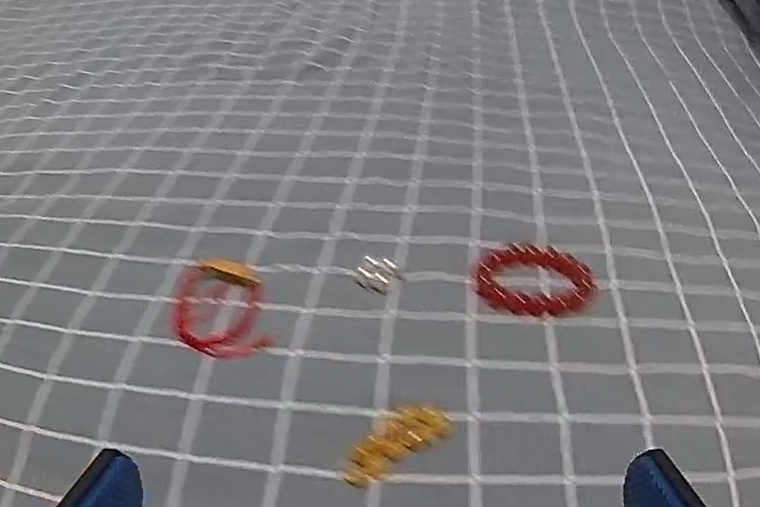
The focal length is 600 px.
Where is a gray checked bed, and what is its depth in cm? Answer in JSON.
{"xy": [374, 67], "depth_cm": 64.4}
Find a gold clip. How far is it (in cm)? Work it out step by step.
Pixel: (399, 433)
Edge pixels: (343, 473), (441, 410)
Apparent size = sqrt((441 - 343)**2 + (473 - 410)**2) = 117 px
Real size ~ 6.1 cm
Depth = focal length * real size / apparent size = 600 * 6.1 / 117 = 31.3 cm
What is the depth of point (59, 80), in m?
0.641
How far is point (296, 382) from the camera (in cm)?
32.8
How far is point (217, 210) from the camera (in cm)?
44.6
